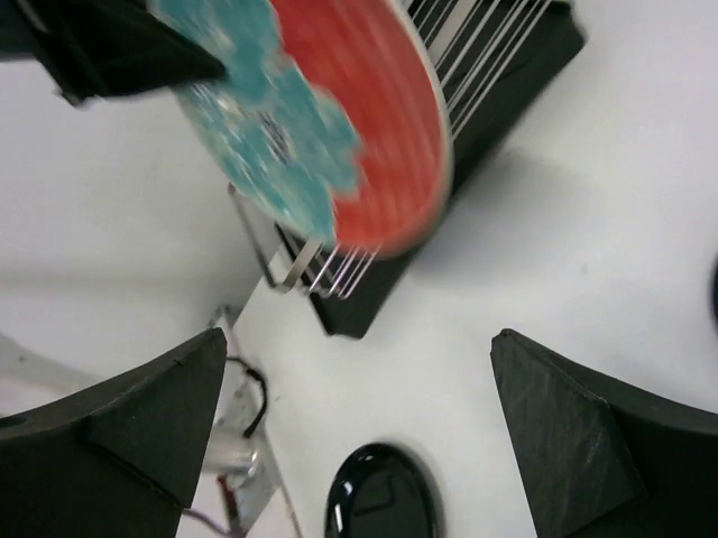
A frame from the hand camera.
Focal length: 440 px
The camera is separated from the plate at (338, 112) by 10.7 inches.
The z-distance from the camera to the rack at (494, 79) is 17.4 inches.
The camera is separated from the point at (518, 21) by 17.4 inches.
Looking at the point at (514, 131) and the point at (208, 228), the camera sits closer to the point at (514, 131).
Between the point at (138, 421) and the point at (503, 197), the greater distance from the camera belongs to the point at (503, 197).
